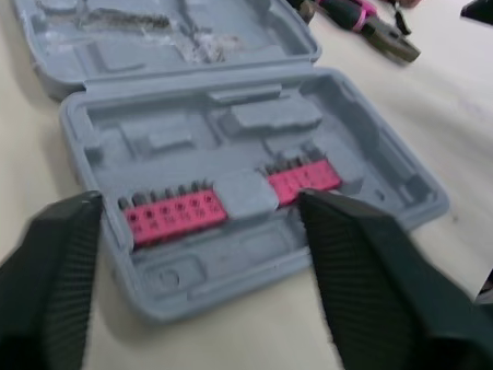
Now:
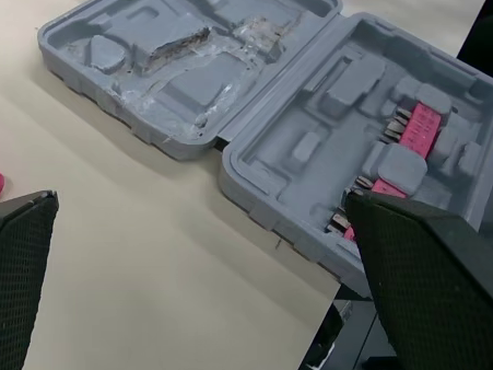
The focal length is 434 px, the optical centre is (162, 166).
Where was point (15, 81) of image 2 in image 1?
[27, 147]
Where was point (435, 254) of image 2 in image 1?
on the gripper
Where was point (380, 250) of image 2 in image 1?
on the gripper
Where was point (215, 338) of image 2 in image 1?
out of view
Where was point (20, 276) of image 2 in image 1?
on the gripper
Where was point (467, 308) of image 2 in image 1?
on the gripper
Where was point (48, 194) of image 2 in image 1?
on the gripper
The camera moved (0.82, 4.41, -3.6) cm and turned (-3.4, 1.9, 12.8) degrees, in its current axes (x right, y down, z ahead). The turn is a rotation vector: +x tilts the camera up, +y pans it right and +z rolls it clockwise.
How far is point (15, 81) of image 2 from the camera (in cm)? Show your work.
In image 1: (27, 147)
Lens distortion: small
With the camera's turn undone = (27, 147) rotated by (3.4, -1.9, -12.8) degrees = (7, 153)
Shift in y = 153 - 81 = 72 px
Pixels from centre = 153 - 166 = -13 px
Depth = (focal length × move down - pixels from centre × move ahead) / shift = (434 × 4.41 - (-13) × (-3.6)) / 72 = (1913.94 - 46.8) / 72 = 1867.14 / 72 = 25.9 cm
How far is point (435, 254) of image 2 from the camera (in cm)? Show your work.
In image 1: it moves with the camera, so can't triangulate
Estimated depth ≈ 6.8 cm
